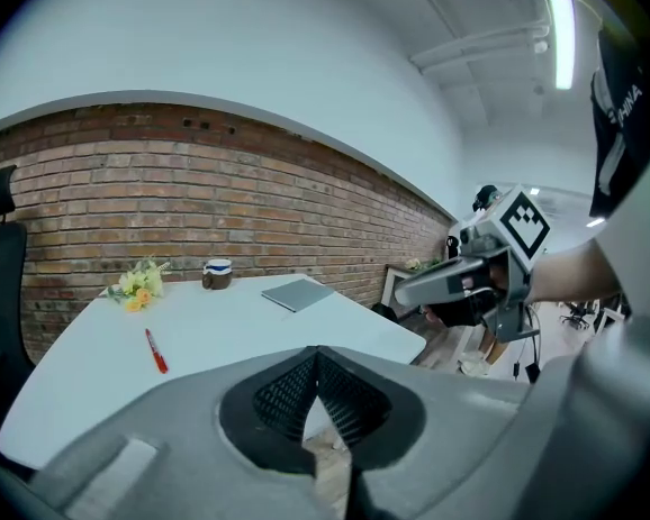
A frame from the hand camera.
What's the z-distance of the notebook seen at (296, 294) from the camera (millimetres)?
550 millimetres.

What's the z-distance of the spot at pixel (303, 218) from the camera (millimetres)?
885 millimetres.

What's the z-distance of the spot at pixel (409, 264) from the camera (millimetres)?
1498 millimetres.

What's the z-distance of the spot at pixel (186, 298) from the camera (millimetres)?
404 millimetres.

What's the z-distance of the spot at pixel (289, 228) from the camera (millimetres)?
851 millimetres.

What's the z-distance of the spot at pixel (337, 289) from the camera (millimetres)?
1153 millimetres.

